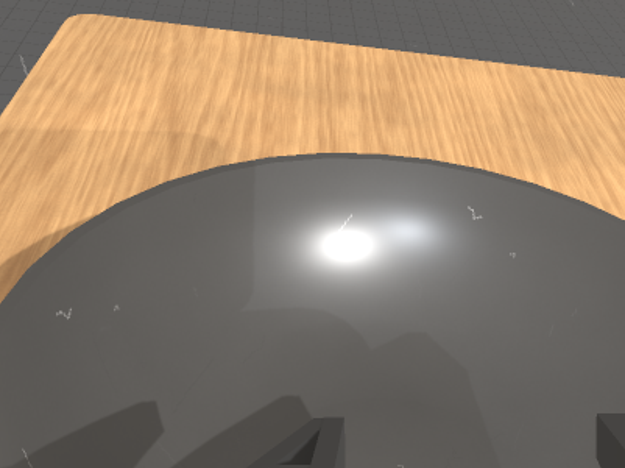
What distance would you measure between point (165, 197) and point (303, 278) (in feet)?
0.143

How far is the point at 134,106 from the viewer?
341 millimetres

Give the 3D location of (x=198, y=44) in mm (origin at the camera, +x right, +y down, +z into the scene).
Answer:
(-51, -85, 397)

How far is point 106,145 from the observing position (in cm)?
31.4

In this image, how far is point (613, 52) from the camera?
0.454 metres

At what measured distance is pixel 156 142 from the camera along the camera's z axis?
1.050 ft

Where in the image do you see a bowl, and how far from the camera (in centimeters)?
[393,340], 23.1 centimeters

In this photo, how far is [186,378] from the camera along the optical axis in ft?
0.678

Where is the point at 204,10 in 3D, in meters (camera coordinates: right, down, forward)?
(-0.053, -0.110, 0.434)

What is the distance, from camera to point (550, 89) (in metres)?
0.401

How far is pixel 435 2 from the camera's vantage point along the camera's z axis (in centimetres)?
48.5

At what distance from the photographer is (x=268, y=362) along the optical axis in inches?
8.66
